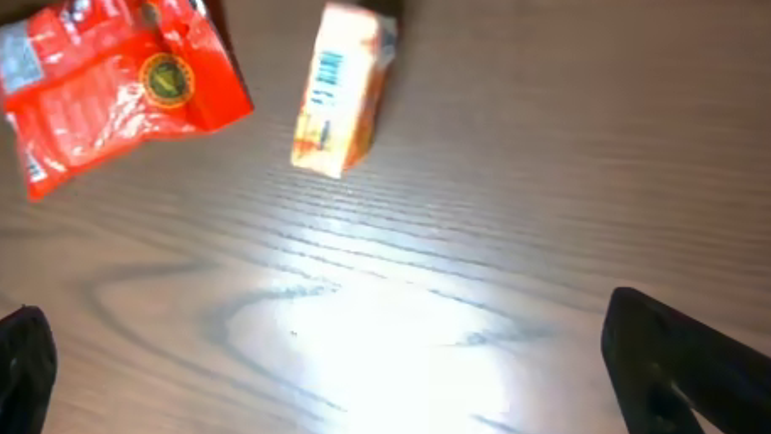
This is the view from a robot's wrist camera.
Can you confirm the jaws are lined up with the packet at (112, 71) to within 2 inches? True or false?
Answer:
False.
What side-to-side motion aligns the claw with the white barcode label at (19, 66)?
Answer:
Left by 6.7 inches.
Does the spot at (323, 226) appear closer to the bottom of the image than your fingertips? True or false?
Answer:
False.
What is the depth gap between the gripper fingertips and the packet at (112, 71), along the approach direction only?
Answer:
Around 8.2 inches.
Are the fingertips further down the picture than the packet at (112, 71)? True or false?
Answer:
True.
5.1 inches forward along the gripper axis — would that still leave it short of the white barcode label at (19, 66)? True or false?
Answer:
True.
